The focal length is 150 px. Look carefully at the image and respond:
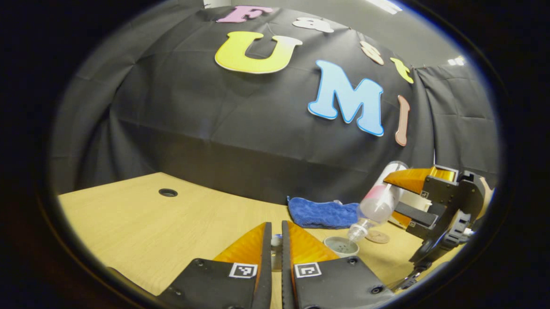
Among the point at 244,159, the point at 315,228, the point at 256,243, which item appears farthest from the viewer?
the point at 244,159

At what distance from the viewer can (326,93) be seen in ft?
1.710

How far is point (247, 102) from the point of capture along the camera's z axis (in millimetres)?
477

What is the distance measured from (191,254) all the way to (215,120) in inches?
17.13

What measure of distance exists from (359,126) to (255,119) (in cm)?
41.2

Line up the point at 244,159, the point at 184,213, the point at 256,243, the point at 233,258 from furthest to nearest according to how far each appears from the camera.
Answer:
the point at 244,159
the point at 184,213
the point at 256,243
the point at 233,258

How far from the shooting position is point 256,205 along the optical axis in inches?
17.94

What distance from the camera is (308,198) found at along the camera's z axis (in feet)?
1.757

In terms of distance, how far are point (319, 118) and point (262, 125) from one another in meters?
0.212

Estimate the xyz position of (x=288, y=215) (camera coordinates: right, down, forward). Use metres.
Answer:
(0.043, 0.214, 0.426)

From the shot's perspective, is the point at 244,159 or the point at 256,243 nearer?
the point at 256,243

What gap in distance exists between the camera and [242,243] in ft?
0.289

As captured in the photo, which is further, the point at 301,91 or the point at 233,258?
the point at 301,91

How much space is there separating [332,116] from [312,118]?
84mm

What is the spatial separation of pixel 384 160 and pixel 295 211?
50.1 cm

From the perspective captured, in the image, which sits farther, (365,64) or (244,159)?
(365,64)

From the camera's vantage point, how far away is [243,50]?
44.9cm

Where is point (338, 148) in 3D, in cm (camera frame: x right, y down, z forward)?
(23.8, -2.6, 53.1)

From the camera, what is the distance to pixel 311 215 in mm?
391

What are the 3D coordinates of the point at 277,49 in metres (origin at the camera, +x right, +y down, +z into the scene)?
(0.009, -0.501, 0.481)

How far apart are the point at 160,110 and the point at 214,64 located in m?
0.282

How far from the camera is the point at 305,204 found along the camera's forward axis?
47.5 centimetres

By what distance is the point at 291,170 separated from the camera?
1.682 feet
